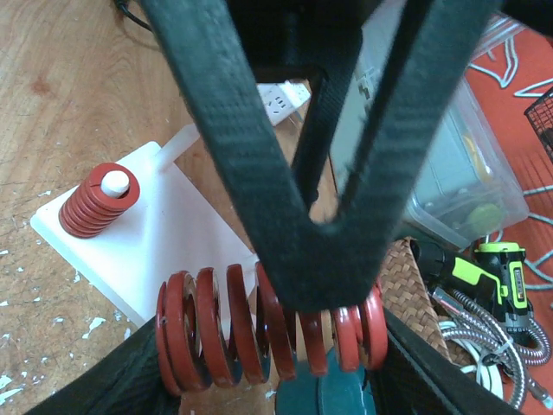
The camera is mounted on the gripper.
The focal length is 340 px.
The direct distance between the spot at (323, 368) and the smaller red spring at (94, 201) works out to 0.161 m.
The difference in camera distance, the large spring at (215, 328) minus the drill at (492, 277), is -0.402 m.
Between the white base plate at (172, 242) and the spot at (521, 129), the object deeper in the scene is the spot at (521, 129).
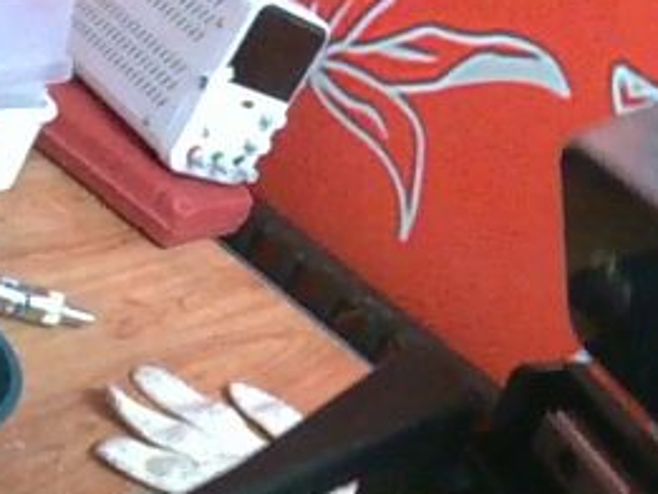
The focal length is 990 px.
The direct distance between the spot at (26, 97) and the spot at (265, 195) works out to 0.276 m.
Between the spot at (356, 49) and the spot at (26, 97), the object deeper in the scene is the spot at (356, 49).
